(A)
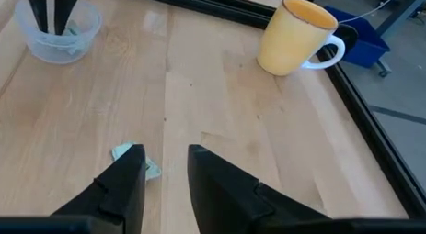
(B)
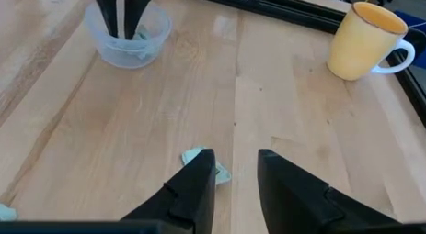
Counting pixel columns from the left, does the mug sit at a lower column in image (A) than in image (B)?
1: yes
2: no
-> 1: yes
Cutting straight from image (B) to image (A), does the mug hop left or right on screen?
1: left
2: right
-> 1: left
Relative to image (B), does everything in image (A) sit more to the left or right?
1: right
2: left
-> 2: left
